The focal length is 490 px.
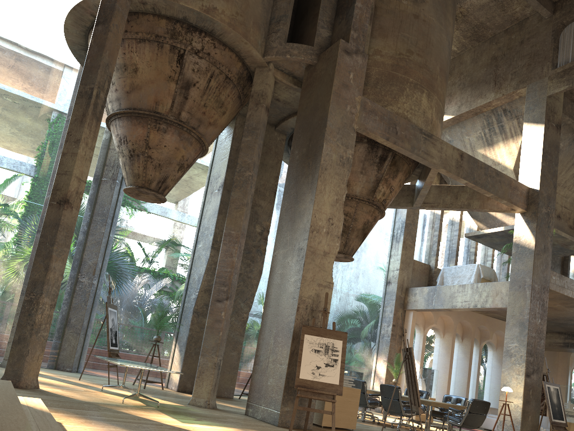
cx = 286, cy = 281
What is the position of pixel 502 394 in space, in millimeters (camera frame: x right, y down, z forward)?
(5191, 2695, 11864)

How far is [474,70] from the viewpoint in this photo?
1510 cm

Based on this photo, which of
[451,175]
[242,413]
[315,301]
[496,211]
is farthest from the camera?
[496,211]

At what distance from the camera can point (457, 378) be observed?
17.2 meters

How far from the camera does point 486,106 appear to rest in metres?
14.6

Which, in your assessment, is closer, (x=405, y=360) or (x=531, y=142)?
(x=405, y=360)

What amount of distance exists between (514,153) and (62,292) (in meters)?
35.1

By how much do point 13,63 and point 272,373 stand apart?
4544 centimetres

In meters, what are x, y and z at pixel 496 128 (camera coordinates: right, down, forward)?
(6.29, -4.62, 14.80)

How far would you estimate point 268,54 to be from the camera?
9036mm

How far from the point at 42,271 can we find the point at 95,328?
3645 cm

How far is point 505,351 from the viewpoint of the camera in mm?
12057

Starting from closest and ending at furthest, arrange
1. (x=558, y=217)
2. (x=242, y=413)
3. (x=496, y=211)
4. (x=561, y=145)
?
(x=242, y=413) < (x=496, y=211) < (x=561, y=145) < (x=558, y=217)

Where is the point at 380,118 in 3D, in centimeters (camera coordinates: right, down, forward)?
(189, -330, 996)

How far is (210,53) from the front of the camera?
8763 millimetres

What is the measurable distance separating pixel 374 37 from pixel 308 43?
60.8 inches

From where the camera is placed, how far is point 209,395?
27.1 ft

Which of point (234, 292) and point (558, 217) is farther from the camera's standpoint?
point (558, 217)

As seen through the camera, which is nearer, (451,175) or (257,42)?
(257,42)

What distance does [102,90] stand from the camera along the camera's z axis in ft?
25.3

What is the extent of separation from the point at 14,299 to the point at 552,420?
4061 centimetres

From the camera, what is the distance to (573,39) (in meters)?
12.8

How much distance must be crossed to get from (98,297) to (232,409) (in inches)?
1242
